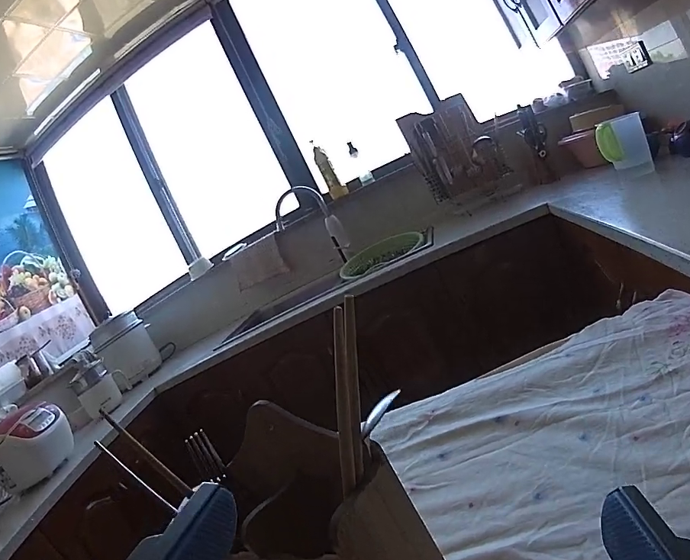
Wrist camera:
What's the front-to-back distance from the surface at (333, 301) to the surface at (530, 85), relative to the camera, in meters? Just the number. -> 0.38
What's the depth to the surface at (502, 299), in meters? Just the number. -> 1.28
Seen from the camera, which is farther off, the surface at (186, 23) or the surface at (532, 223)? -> surface at (186, 23)
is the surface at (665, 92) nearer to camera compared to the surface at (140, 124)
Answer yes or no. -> Yes
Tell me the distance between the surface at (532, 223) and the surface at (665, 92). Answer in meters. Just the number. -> 0.67
